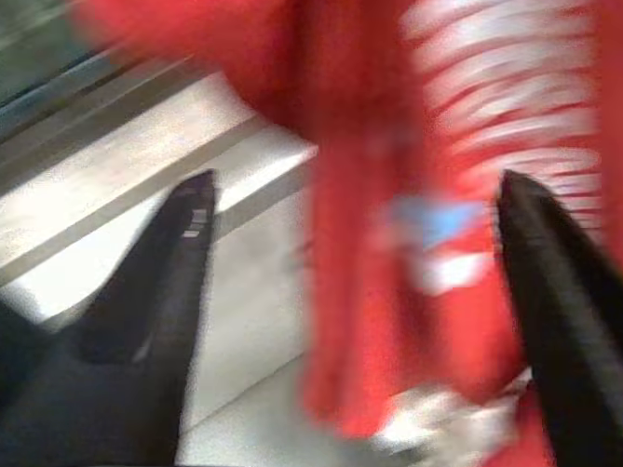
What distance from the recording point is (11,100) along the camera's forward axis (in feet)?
2.405

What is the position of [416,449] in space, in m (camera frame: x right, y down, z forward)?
(0.099, 0.202, 0.576)

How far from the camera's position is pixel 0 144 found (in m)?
0.742

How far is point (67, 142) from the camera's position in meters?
0.763

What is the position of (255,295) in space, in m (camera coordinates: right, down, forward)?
(-0.091, 0.100, 1.002)

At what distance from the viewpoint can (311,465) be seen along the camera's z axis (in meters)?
0.895

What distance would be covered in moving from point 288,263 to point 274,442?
0.913 ft

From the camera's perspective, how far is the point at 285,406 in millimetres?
931

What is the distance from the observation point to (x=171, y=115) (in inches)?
31.42

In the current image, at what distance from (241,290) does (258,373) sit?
0.453 ft

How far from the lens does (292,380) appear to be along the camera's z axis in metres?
0.941

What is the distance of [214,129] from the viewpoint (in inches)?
31.04

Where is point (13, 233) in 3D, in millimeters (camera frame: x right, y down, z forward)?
(-372, -1, 755)

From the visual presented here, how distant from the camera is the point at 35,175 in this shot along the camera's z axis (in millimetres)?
776
